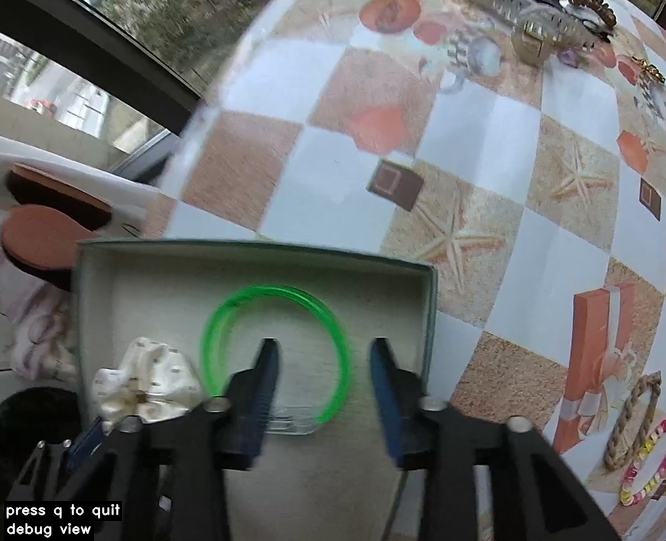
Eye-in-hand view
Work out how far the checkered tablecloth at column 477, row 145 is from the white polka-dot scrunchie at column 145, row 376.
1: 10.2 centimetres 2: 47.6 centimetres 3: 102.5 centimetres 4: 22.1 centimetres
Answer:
4: 22.1 centimetres
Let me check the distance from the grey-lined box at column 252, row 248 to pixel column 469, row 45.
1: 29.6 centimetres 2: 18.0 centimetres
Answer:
2: 18.0 centimetres
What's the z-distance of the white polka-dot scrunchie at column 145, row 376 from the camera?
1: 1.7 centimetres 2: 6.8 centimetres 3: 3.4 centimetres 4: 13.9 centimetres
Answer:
4: 13.9 centimetres
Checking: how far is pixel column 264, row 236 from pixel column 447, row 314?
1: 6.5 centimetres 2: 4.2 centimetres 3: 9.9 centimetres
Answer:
3: 9.9 centimetres
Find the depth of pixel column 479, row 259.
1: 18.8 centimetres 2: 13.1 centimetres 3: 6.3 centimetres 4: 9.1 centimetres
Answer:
2: 13.1 centimetres
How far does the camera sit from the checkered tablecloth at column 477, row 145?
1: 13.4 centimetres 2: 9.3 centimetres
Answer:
1: 13.4 centimetres
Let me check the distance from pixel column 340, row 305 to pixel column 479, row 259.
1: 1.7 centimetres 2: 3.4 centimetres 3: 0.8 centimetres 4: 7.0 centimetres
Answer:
4: 7.0 centimetres
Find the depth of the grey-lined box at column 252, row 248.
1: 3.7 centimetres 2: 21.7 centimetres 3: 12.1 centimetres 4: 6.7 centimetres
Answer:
3: 12.1 centimetres
